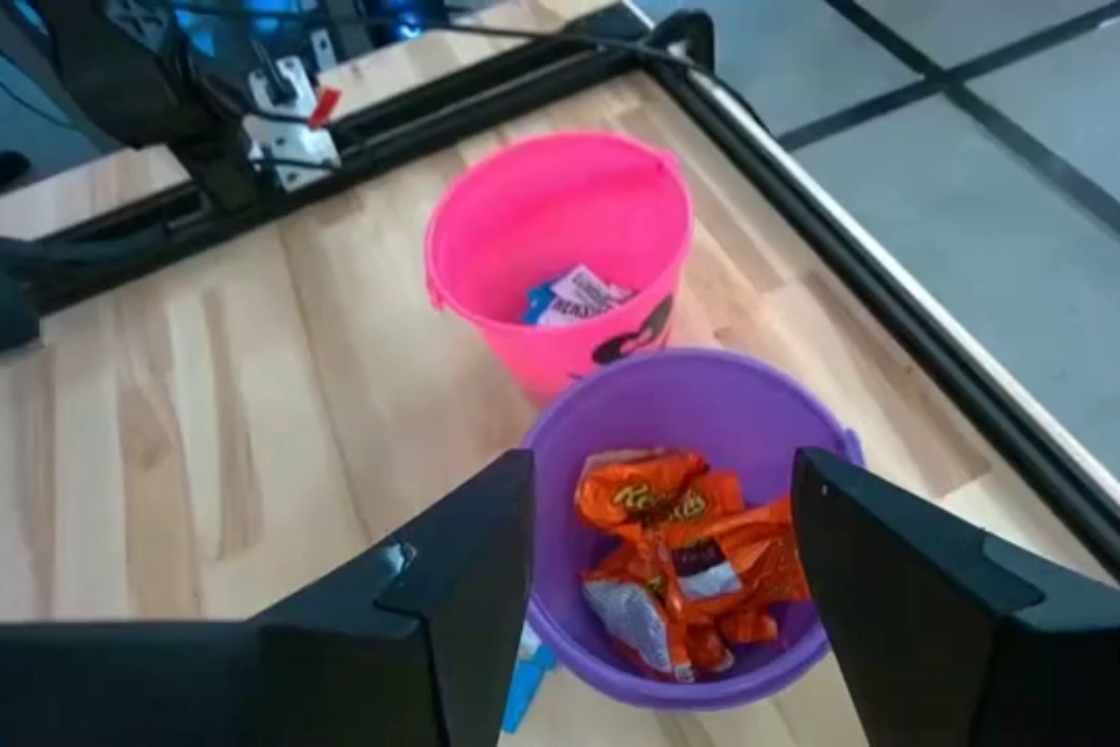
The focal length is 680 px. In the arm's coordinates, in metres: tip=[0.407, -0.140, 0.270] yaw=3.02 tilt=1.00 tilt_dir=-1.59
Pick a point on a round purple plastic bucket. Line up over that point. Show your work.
Round purple plastic bucket: pixel (700, 401)
Spot straight below the gripper: (712, 686)
Offset right in the image ≈ 0.003 m
Offset up in the image ≈ 0.133 m
Image right, in the arm's axes = (cos(yaw), sin(yaw)) = (cos(3.02), sin(3.02)) = (-0.993, 0.121)
Image up, in the arm's axes = (-sin(yaw), cos(yaw)) = (-0.121, -0.993)
Move = offset right × image right + offset up × image up = 0.003 × (-0.993, 0.121) + 0.133 × (-0.121, -0.993) = (-0.019, -0.132) m
Goal = tip + move = (0.407, -0.140) + (-0.019, -0.132) = (0.388, -0.272) m
Distance to move = √((-0.019)² + (-0.132)²) = 0.133 m
Lined up already (within 0.02 m)? 0.133 ≥ 0.02, so no
